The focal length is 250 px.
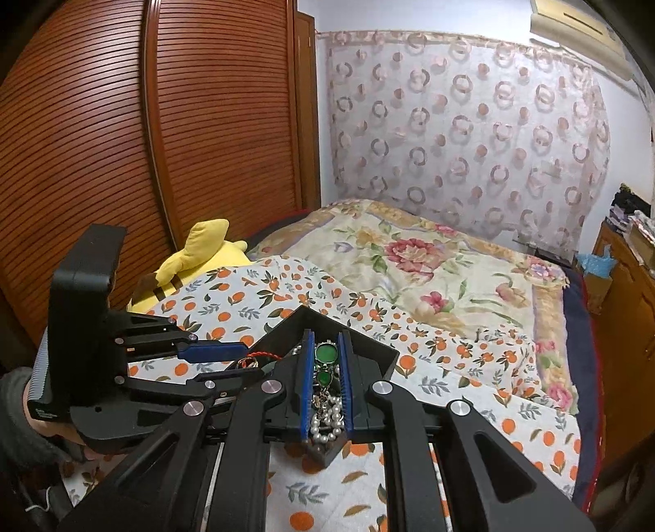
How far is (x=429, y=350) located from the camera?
58.9 cm

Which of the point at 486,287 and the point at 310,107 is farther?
the point at 310,107

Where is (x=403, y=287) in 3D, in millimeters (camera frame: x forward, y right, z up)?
(831, 263, -36)

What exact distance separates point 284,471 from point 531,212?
2.023m

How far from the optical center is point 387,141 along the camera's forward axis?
1.735 meters

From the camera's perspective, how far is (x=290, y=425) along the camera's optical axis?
67mm

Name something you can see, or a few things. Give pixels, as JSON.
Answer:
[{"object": "brown slatted wardrobe door", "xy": [102, 143]}]

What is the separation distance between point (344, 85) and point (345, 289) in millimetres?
1862

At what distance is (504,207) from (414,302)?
1.379 metres

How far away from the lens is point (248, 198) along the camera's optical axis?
3.359 feet

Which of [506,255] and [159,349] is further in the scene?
[506,255]

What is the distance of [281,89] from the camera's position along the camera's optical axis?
92.3 centimetres

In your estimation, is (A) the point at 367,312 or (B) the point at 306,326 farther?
(A) the point at 367,312

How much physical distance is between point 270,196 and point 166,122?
0.618m

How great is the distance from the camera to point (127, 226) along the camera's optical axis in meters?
0.640

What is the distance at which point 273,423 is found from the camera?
0.215 ft

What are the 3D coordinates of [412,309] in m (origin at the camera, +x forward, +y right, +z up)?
(0.737, 0.266, -0.101)

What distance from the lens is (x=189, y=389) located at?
0.426 ft
